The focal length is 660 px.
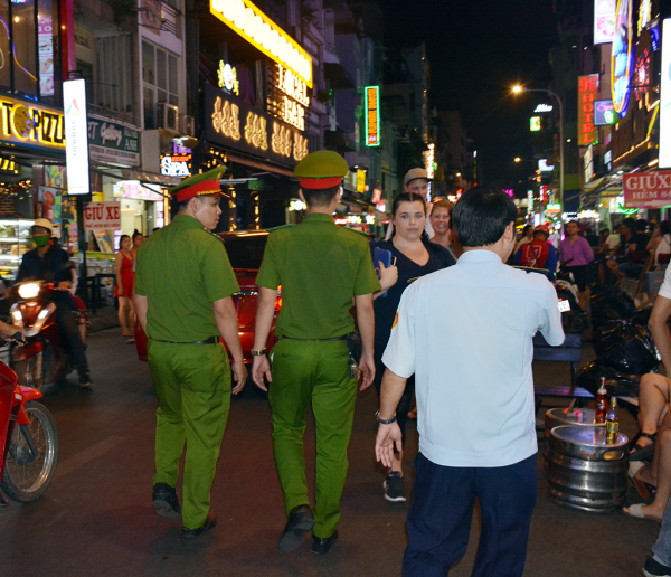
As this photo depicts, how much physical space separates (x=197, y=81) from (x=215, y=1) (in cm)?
241

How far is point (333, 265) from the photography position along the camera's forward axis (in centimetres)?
362

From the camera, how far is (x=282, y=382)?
364cm

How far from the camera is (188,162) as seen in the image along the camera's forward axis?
62.9 ft

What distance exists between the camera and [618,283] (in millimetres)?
12125

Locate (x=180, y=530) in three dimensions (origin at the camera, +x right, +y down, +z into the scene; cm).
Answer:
(-97, 151, 415)

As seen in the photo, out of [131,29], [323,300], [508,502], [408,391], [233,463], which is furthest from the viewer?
[131,29]

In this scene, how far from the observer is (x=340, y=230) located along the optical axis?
12.1ft

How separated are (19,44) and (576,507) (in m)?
14.3

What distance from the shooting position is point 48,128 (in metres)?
14.0

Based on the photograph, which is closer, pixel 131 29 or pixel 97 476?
pixel 97 476

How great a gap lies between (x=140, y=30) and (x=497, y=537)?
17842 mm

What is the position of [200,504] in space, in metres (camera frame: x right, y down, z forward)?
(-0.79, 1.27, 3.90)

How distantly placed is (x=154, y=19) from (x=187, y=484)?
17330mm

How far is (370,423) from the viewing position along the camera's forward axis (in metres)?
6.58

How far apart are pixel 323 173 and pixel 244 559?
7.24 feet

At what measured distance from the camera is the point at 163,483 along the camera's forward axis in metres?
4.08

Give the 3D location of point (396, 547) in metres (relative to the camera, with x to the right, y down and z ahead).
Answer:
(0.36, 1.52, 3.89)

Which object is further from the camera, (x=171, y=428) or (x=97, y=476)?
(x=97, y=476)

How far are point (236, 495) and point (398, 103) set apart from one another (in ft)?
175

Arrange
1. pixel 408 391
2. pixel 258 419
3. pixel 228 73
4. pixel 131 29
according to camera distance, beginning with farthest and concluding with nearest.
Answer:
pixel 228 73 > pixel 131 29 > pixel 258 419 > pixel 408 391

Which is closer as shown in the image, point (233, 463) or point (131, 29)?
point (233, 463)

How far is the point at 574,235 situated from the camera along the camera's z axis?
532 inches
